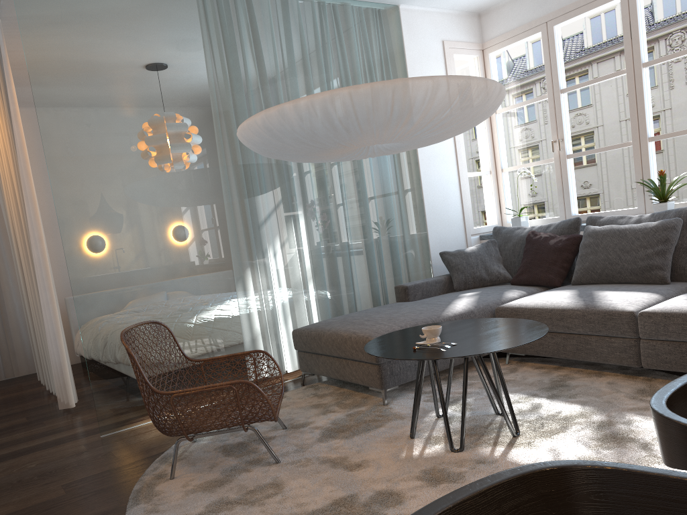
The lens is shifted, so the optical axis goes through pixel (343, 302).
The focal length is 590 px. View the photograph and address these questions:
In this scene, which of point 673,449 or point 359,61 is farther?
point 359,61

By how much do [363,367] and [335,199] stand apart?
1587 millimetres

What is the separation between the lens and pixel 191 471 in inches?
111

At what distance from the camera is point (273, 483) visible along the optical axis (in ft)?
8.35

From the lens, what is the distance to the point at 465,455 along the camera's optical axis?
254cm

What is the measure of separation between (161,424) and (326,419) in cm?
96

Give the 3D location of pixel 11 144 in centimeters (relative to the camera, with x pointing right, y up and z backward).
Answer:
(-240, 114, -429)

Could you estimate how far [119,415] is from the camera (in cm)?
369

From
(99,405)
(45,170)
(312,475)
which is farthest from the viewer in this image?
(45,170)

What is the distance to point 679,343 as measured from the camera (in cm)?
293

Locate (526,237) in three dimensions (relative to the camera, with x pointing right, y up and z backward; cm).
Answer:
(143, 51, -463)

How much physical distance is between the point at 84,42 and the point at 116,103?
38 centimetres

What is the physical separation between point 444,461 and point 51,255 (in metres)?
5.45

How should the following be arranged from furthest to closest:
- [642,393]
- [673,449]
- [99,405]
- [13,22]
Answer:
[13,22]
[99,405]
[642,393]
[673,449]

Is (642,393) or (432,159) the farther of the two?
(432,159)

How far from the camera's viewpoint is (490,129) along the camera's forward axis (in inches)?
216

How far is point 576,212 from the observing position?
125 feet

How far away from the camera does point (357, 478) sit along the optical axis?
2.46 meters

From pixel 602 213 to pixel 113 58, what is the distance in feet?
12.3

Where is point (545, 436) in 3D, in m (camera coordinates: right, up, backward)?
(0.89, -0.59, -2.61)

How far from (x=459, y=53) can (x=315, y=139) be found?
9.85ft

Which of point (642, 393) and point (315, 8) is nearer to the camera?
point (642, 393)

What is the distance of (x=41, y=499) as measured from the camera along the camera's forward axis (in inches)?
109
